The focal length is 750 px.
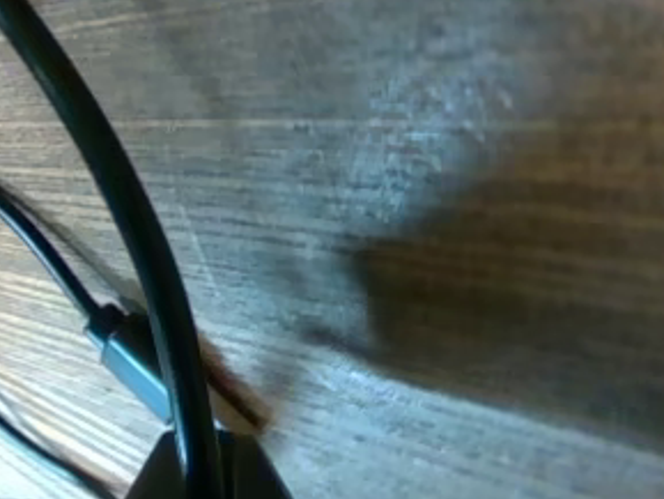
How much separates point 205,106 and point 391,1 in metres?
0.03

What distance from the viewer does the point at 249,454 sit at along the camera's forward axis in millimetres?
86

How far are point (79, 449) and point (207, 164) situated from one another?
0.378ft

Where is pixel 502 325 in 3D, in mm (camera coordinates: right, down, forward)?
(18, 8, 85)

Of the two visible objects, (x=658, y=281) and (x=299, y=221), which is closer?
(x=658, y=281)

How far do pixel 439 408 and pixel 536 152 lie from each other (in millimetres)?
39

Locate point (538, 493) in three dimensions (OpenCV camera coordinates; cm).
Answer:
(2.4, 2.9, 9.6)

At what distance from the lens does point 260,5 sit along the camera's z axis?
0.08 metres

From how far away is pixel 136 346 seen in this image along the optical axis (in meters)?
0.12

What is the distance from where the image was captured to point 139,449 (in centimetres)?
15.9

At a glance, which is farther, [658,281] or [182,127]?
[182,127]

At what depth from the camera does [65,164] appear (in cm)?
11.8

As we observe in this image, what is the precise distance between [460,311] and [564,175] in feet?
0.07

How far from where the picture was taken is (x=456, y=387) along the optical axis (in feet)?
0.31

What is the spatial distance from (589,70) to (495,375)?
0.125 feet

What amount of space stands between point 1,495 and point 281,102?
0.22 metres

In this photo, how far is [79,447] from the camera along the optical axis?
0.598ft

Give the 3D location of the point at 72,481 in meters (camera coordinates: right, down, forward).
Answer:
(-0.071, 0.063, 0.199)

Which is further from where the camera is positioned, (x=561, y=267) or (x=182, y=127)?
(x=182, y=127)

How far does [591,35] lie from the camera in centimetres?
6.3

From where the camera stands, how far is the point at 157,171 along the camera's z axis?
10.4 centimetres
